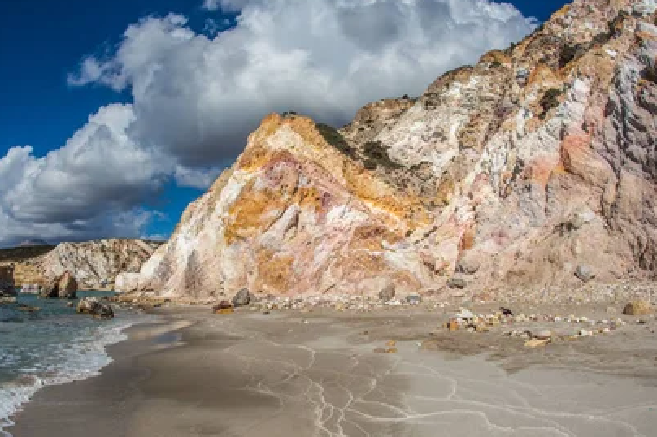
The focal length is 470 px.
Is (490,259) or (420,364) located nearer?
(420,364)

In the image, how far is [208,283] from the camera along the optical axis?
32.5 m

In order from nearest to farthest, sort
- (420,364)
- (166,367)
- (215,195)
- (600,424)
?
1. (600,424)
2. (420,364)
3. (166,367)
4. (215,195)

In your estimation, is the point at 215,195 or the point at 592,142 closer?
the point at 592,142

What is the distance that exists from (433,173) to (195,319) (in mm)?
21581

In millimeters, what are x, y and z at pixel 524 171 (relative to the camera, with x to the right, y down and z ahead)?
(9178, -2166, 22963)

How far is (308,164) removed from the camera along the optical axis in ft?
106

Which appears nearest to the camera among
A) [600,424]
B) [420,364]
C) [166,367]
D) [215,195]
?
[600,424]

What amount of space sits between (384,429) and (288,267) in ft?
78.7

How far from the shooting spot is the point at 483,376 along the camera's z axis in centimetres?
726

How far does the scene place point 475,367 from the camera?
784 cm

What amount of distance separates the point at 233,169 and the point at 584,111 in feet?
72.8

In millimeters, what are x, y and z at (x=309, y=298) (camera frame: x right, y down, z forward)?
(-1094, 4492, 26041)

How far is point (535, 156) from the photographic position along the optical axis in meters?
22.8

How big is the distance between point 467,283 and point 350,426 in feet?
56.1

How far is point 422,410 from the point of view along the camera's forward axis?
6198 millimetres

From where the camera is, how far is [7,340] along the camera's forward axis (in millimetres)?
14274

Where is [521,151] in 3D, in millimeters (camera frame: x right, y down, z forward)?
(9328, -3190, 23793)

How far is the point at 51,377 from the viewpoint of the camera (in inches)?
361

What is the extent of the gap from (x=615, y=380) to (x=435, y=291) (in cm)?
1746

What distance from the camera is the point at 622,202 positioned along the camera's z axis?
736 inches

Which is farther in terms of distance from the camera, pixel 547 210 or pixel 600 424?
pixel 547 210

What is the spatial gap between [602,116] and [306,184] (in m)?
16.7
